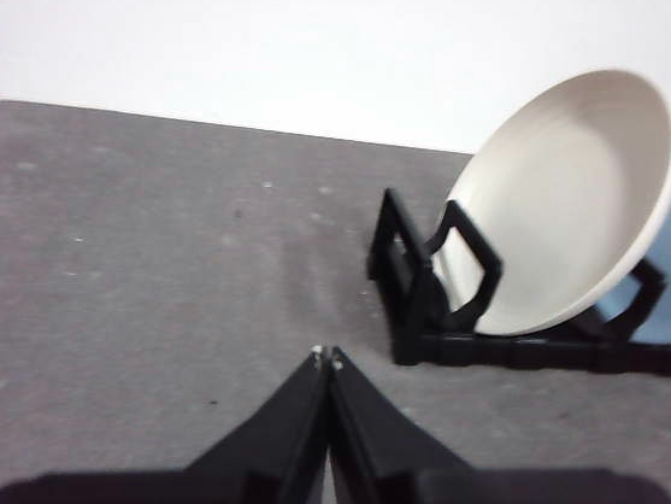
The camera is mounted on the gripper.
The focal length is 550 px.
**Find the difference in distance from the camera, the point at 533,115 versus the rack @ 421,283. Give it in mm.**
105 mm, approximately.

**How far off is the point at 533,115 from the rack @ 421,283, in mm?**
Looks like 198 mm.

**What's the depth to the point at 631,344, in mm?**
The depth is 392 mm.

**What depth would a depth sensor at the camera report for the point at 254,5, in mm?**
689 mm from the camera.

**From where this photo was taken, how far away is the point at 130,183, in mm?**
I'd estimate 540 mm.

